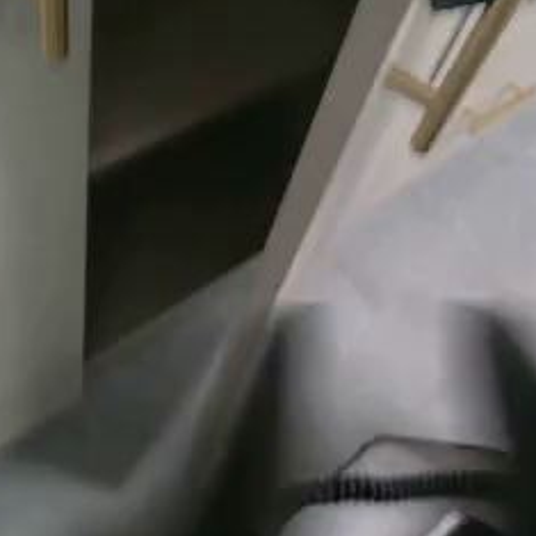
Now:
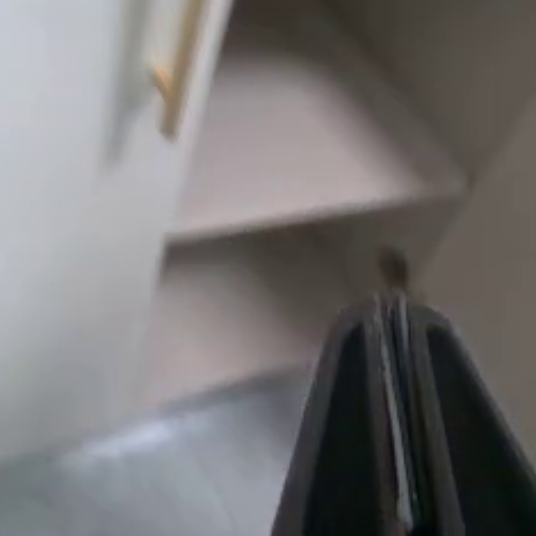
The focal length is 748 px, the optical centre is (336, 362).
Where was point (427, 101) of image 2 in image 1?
out of view
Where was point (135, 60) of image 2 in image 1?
out of view
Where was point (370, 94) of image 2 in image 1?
out of view
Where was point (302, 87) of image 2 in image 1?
out of view
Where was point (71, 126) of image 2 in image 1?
out of view
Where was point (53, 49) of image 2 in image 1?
out of view
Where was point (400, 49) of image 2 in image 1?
out of view
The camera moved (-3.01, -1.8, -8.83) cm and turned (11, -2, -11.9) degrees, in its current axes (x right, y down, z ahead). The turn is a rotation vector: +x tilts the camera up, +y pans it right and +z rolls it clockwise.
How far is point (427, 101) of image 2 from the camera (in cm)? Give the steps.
Match in image 1: out of view, so can't triangulate
Depth ≈ 82.4 cm
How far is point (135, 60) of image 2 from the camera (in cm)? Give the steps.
Match in image 1: out of view, so can't triangulate
Depth ≈ 43.2 cm
